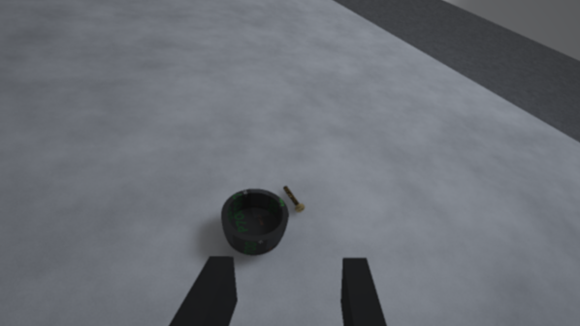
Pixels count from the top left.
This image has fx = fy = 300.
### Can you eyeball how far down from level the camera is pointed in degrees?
41

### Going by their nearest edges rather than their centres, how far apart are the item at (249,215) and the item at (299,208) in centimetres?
1.4

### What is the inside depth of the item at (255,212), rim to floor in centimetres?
1.5

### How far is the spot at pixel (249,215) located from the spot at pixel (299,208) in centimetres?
3.7

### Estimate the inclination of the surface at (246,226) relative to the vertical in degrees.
90

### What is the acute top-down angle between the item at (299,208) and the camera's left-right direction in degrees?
61

